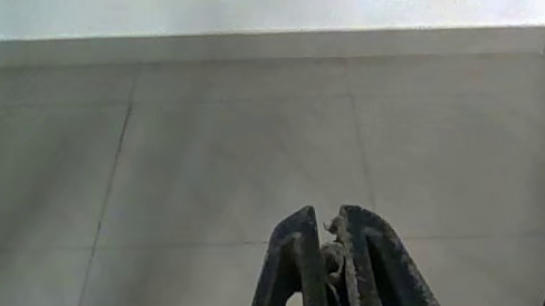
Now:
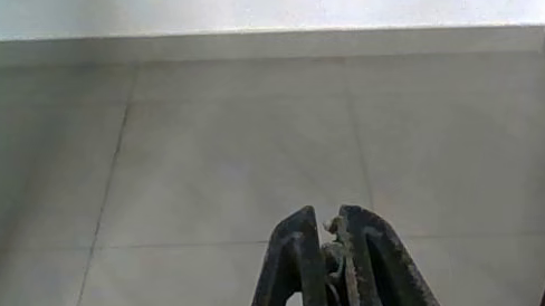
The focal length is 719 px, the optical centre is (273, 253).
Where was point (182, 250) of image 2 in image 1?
[183, 251]
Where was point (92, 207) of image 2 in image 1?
[93, 207]
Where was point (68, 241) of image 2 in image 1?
[70, 241]
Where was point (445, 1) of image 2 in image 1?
[447, 2]
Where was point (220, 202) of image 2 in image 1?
[222, 203]
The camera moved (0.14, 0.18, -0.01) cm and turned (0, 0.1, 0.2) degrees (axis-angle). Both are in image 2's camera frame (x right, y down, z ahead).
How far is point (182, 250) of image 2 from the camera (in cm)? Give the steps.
In image 1: (183, 251)
Lens distortion: small
With the camera's turn undone = (183, 251) rotated by (0, -0.1, -0.2) degrees = (182, 251)
Parallax in y = 251 - 250 = 1 px, too small to triangulate
Estimated depth ~ 149.0 cm
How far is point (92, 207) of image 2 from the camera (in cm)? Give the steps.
In image 1: (93, 207)
Lens distortion: small
With the camera's turn undone = (93, 207) rotated by (0, -0.1, -0.2) degrees = (92, 208)
Parallax in y = 208 - 207 = 1 px, too small to triangulate
Estimated depth ~ 160.2 cm
